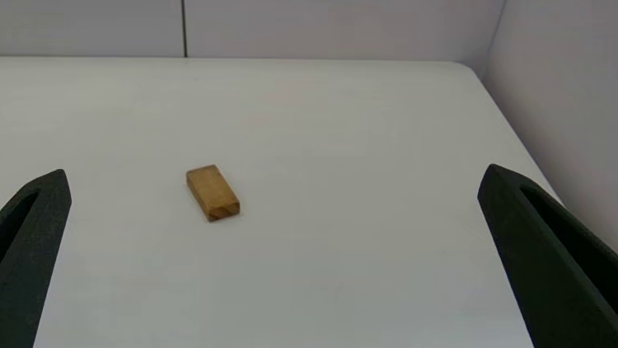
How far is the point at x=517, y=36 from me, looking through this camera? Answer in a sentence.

The point at x=517, y=36 has a depth from the camera of 25.9 inches.

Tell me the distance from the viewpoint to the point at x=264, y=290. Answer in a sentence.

The point at x=264, y=290 lies at roughly 15.4 inches from the camera.

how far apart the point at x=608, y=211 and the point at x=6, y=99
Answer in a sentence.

As the crow flies, the point at x=608, y=211 to the point at x=6, y=99 is 24.4 inches.

